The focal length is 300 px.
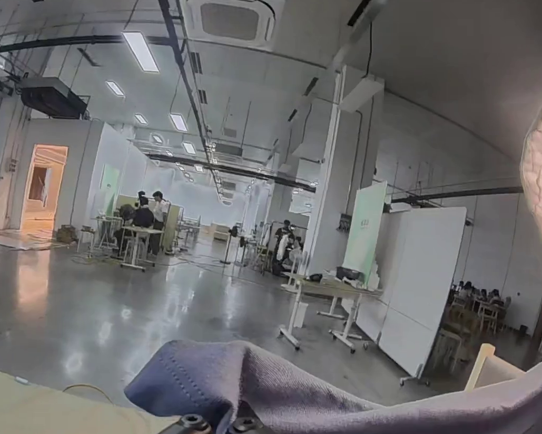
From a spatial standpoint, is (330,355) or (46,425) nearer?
(46,425)

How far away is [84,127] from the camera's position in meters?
5.934

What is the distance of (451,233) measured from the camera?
265.5cm

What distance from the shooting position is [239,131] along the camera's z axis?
768.2 cm

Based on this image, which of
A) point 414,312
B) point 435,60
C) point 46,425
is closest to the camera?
point 46,425

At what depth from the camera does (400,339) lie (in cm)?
298.3

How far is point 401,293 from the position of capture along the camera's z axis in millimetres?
3289

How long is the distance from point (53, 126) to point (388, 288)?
761.8 centimetres

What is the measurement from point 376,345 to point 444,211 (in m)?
1.877

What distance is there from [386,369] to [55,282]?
13.491 ft

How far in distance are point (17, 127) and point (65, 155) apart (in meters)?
1.530

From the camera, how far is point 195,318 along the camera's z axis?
124.71 inches

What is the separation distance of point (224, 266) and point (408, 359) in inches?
183.85

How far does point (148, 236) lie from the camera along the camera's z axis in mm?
5529

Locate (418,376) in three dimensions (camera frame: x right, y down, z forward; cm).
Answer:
(150.8, 146.9, 244.2)

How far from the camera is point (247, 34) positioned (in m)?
3.024

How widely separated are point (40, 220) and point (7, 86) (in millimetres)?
3400

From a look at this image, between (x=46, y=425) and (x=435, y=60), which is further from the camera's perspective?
(x=435, y=60)

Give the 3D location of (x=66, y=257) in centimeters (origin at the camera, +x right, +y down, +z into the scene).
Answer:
(-365.8, 59.4, 450.5)

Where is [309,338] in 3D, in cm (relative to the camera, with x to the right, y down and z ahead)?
(48.9, 141.6, 332.2)

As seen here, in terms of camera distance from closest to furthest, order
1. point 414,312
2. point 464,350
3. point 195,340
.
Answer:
1. point 195,340
2. point 414,312
3. point 464,350

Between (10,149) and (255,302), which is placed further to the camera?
(10,149)

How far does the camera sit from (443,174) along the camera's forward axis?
7.413 m
